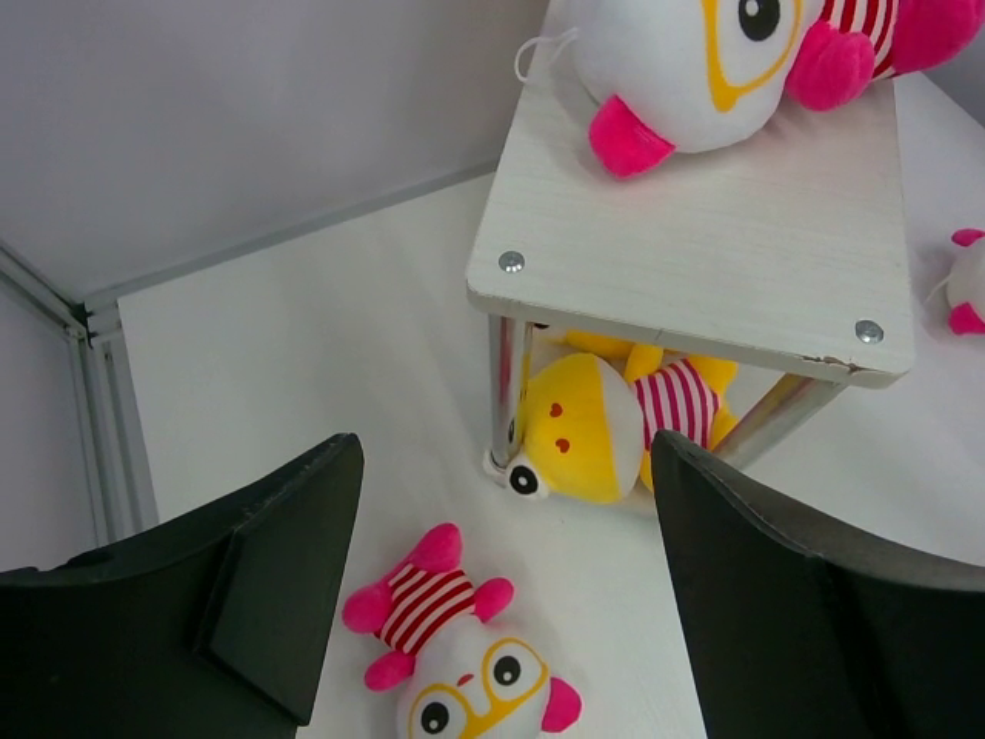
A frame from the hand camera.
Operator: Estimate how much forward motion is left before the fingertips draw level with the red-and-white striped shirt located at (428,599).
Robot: 8.5 cm
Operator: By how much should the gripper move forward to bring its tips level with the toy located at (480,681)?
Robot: 2.5 cm
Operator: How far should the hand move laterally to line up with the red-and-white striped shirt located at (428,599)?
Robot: Left by 5.9 cm
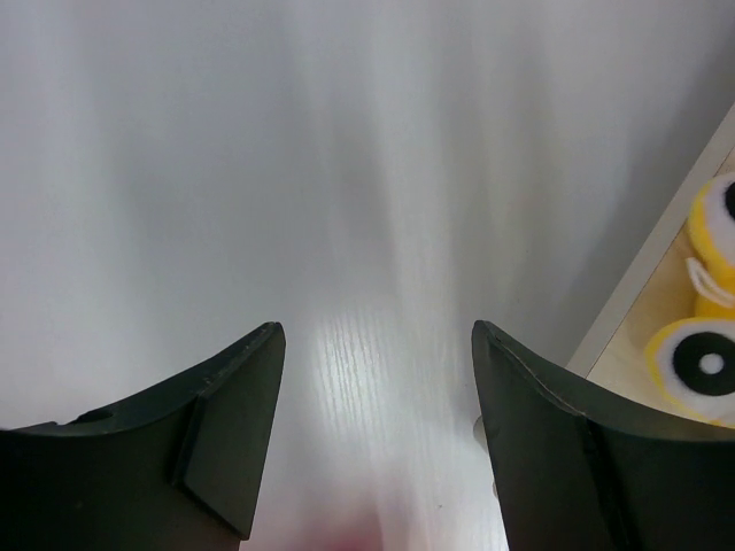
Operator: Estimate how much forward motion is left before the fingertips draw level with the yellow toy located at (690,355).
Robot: 2.9 cm
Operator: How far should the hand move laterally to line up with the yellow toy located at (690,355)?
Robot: Right by 15.3 cm
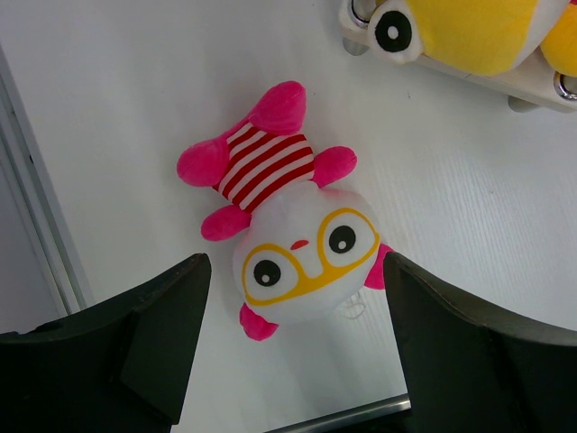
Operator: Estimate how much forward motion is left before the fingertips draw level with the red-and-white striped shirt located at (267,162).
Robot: 12.0 cm
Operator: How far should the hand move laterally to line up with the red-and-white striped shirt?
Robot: Left by 2.2 cm
